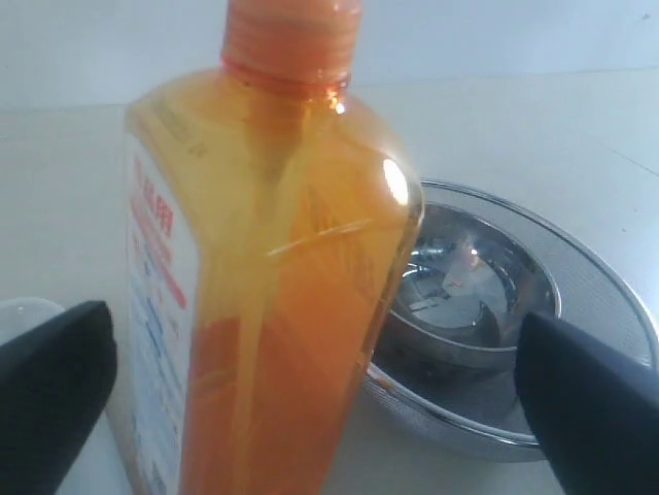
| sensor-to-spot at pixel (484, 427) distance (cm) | 22 |
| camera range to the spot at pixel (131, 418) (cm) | 28 |
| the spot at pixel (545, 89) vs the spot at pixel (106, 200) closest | spot at pixel (106, 200) |
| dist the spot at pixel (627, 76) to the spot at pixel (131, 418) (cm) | 107 |
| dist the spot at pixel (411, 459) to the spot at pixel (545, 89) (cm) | 74 |
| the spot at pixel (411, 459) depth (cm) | 29 |
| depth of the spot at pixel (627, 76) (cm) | 99 |
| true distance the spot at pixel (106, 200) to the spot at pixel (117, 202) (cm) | 1 |
